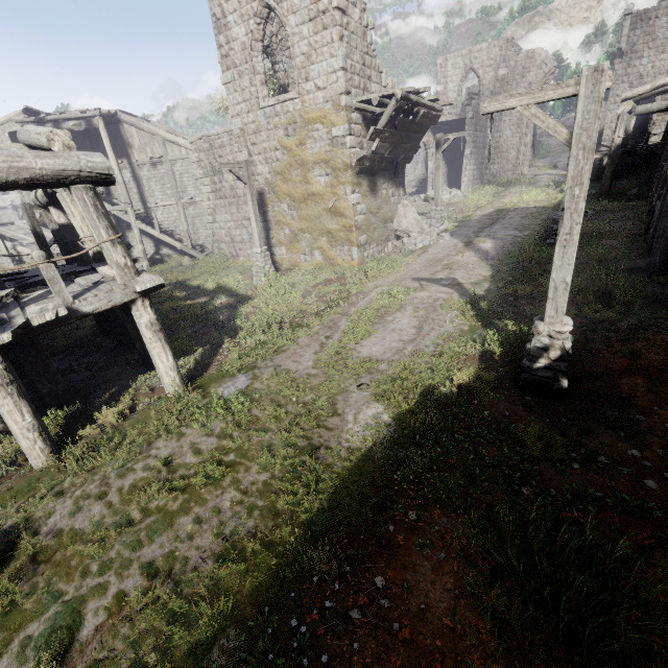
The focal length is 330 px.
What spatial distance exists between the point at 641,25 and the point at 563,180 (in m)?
14.3

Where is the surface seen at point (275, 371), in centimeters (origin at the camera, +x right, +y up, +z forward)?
(-134, -84, 760)

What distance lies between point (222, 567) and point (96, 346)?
34.0 feet

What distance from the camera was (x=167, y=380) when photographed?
7.34 meters

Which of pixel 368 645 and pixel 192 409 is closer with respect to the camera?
pixel 368 645

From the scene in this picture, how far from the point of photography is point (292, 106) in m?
13.5

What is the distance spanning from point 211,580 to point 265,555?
0.61 metres

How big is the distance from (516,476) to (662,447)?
216 cm

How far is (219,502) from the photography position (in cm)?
461

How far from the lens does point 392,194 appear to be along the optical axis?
1675 centimetres

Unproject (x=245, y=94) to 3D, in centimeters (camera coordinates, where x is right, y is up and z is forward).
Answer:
(-379, 1029, 1435)

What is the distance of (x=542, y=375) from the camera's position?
5840 mm

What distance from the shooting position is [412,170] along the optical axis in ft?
197

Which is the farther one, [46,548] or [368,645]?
[46,548]

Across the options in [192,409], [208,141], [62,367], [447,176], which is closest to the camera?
[192,409]

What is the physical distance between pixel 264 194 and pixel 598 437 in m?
15.5

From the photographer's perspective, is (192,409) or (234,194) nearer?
(192,409)

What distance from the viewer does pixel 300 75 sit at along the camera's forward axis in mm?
12812

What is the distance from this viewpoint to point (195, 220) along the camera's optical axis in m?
25.4

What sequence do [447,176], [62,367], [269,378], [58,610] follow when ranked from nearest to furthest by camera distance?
[58,610] < [269,378] < [62,367] < [447,176]

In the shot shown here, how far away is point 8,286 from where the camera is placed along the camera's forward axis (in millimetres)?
7465

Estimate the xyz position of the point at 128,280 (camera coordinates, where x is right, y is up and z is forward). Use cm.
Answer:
(-403, 106, 657)

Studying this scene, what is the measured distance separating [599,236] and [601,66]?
38.7 feet
